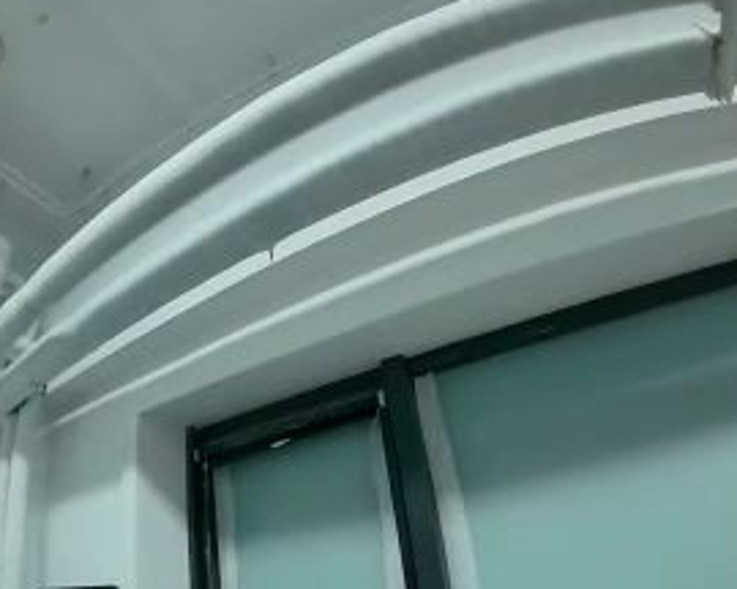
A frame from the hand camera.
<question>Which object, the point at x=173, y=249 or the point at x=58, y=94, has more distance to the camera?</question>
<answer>That would be the point at x=58, y=94.</answer>
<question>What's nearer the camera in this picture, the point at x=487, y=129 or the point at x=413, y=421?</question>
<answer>The point at x=487, y=129 is in front.</answer>
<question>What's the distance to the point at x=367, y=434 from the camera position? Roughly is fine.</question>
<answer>That's 1.4 metres.</answer>
